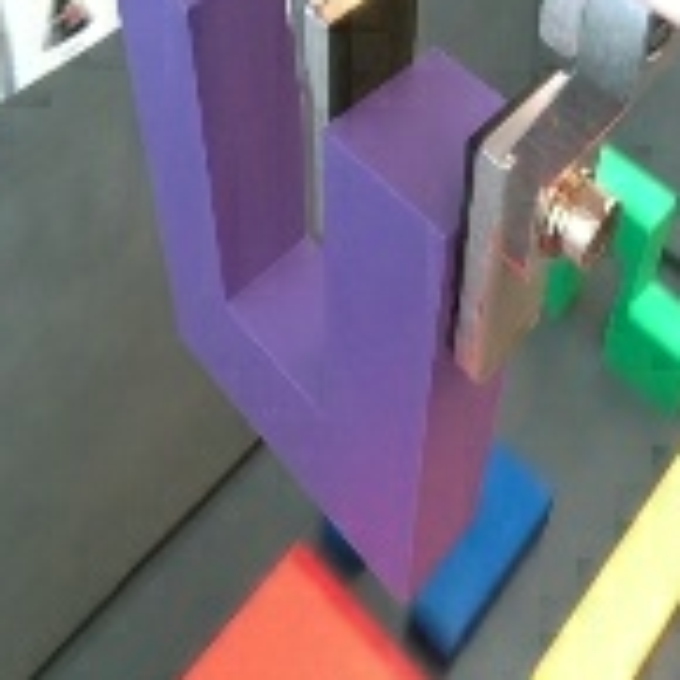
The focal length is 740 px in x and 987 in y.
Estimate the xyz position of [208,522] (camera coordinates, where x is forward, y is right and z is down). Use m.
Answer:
(0.464, -0.083, 0.087)

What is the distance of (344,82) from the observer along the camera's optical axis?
0.14 metres

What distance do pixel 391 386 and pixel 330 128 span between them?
4.4 cm

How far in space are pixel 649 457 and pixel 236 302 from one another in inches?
14.32

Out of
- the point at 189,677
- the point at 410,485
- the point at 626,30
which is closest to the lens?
the point at 626,30

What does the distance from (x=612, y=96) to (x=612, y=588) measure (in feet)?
1.07

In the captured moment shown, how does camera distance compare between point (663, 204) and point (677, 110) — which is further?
point (677, 110)

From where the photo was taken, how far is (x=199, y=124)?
180mm

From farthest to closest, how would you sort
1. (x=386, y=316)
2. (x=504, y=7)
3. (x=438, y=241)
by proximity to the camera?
(x=504, y=7) > (x=386, y=316) > (x=438, y=241)

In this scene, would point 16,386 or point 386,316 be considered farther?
point 16,386

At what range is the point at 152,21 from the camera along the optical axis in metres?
0.18

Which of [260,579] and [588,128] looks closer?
[588,128]

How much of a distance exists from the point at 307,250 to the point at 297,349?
1.15 inches

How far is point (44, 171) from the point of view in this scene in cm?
42.3

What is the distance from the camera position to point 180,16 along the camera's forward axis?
0.17m

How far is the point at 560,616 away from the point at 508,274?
1.108 ft

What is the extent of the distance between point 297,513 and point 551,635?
0.17 metres

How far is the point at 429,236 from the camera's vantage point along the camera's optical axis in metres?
0.13

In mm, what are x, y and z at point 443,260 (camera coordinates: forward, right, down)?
(131, 18, -10)

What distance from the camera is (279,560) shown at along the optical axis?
1.475 feet

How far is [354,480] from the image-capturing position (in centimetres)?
19.3

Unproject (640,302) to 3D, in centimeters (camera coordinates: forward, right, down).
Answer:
(48.9, 20.3, -1.9)

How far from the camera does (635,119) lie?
1.931 ft
